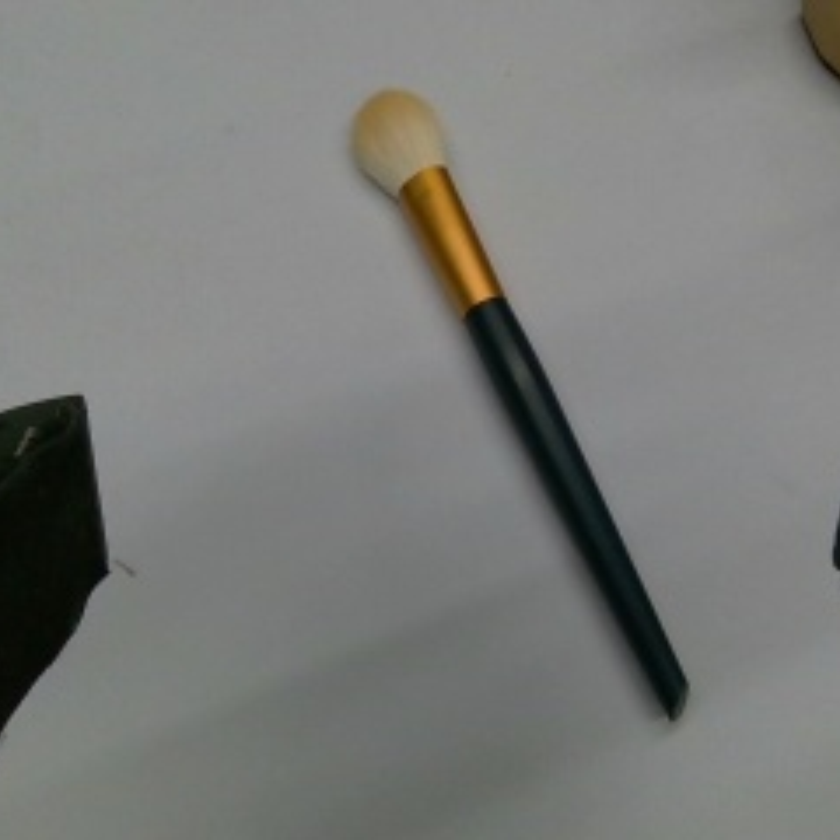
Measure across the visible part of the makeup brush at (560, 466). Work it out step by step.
Actual size ≈ 17.8 cm
Edges: (375, 96), (682, 710)
Apparent size = √((682 - 375)² + (710 - 96)²) = 686 px
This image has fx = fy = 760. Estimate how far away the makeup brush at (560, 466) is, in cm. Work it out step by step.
Distance = focal length × actual size / apparent size = 760 × 17.8 / 686 = 19.7 cm
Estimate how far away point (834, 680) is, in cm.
16.3
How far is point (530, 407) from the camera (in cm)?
18.0
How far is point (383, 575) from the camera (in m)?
0.173
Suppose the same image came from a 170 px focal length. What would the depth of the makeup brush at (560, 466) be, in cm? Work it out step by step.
Distance = focal length × actual size / apparent size = 170 × 17.8 / 686 = 4.4 cm
